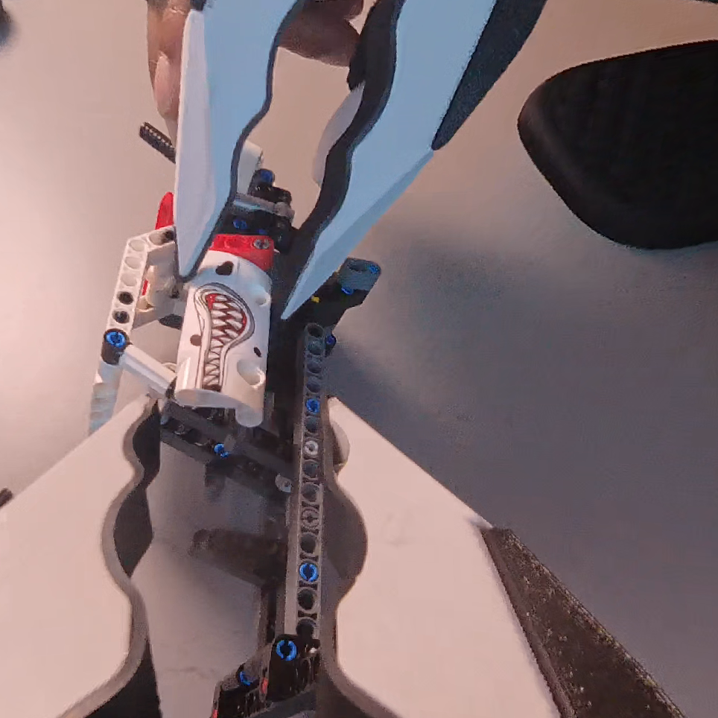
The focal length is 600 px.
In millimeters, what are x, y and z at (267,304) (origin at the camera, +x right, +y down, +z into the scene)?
(-30, -15, 186)

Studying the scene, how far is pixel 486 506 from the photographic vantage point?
0.825 feet

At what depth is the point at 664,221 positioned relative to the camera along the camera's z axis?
35.0 centimetres

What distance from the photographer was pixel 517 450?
0.887 ft

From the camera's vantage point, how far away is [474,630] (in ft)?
0.252

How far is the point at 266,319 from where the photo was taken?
0.183 meters

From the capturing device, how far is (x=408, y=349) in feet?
0.946

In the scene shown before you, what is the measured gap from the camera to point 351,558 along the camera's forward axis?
0.100 m

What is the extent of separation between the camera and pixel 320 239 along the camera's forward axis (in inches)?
7.25

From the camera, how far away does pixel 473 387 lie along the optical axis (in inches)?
11.19
